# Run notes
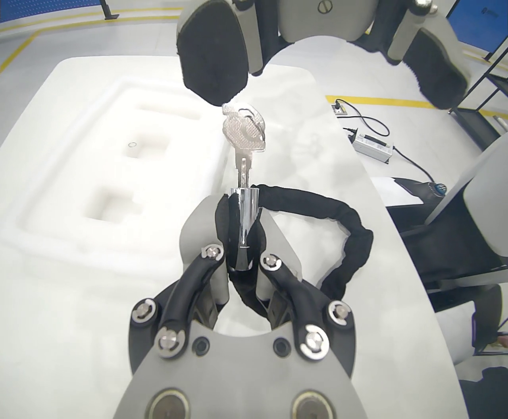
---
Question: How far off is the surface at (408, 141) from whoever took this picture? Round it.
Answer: Maybe 1.35 meters.

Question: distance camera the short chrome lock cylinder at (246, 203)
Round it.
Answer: The depth is 0.11 meters.

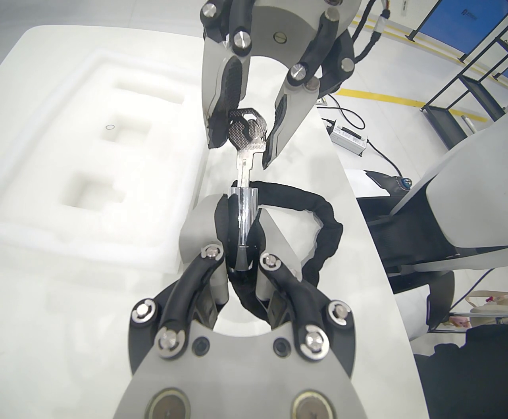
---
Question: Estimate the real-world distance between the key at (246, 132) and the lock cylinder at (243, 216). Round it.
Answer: About 0.05 meters apart.

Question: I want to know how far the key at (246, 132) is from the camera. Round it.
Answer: Depth: 0.12 meters.

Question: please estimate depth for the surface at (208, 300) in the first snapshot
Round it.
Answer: About 0.08 meters.

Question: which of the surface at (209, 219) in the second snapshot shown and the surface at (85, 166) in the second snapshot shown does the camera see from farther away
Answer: The surface at (85, 166) in the second snapshot shown is more distant.

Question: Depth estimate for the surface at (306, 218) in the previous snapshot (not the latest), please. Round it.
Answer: About 0.26 meters from the camera.

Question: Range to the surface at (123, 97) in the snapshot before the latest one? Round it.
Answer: Maybe 0.29 meters.

